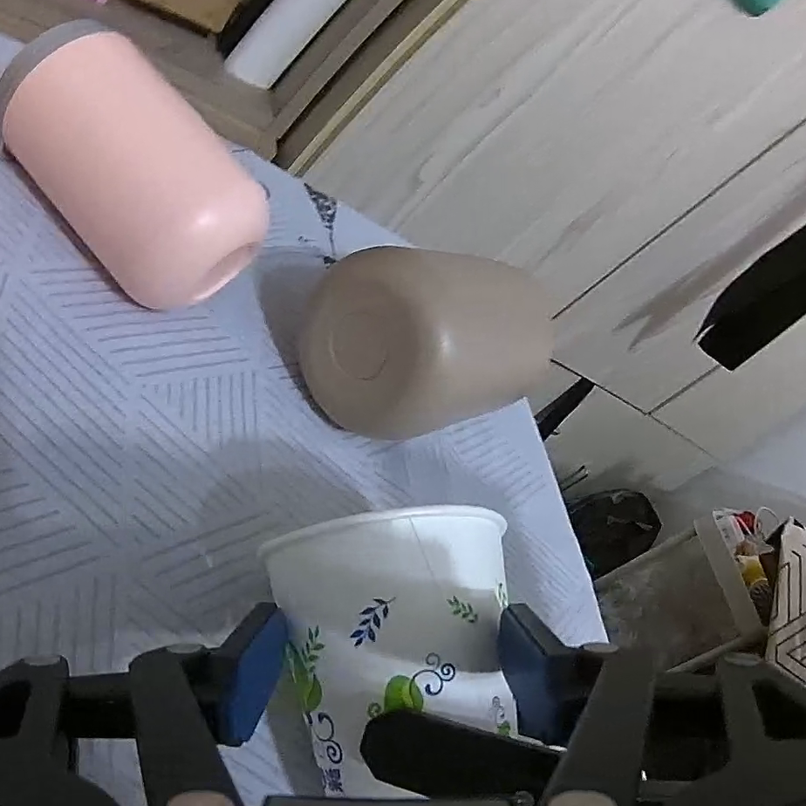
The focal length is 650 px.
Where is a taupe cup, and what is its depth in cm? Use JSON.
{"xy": [414, 340], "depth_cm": 21.7}
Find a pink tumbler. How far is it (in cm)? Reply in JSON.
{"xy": [148, 187], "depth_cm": 18.0}
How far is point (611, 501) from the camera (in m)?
1.231
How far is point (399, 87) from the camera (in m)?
0.494
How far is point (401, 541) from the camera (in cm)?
14.4
